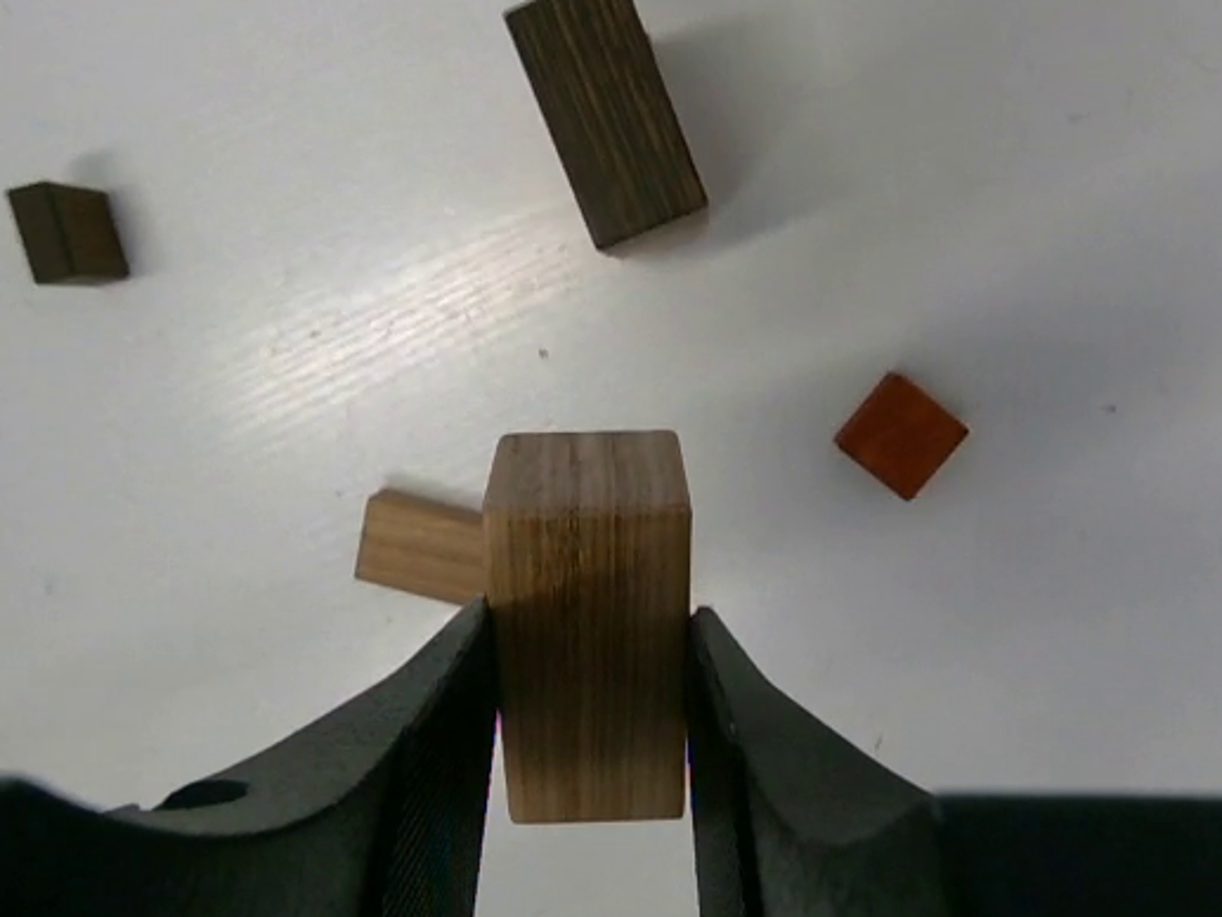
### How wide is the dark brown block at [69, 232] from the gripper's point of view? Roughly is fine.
approximately 3 cm

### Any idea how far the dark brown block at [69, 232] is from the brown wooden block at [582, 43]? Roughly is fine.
approximately 18 cm

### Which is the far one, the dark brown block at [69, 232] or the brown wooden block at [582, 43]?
the dark brown block

